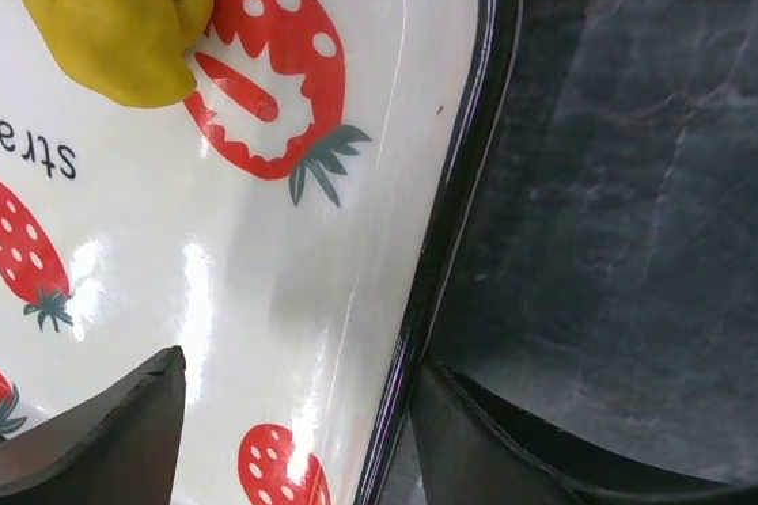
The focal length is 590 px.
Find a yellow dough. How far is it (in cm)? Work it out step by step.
Pixel: (118, 14)
Edges: (41, 35), (201, 35)
Size in pixels = 201 − 41 = 160 px
Actual size ≈ 3.6 cm
Distance from the camera = focal length × actual size ÷ size in pixels = 590 × 3.6 ÷ 160 = 13.3 cm
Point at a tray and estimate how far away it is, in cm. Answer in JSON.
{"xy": [38, 231], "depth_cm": 21.0}
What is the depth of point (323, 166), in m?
0.14
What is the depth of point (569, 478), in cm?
6.8
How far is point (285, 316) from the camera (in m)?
0.17
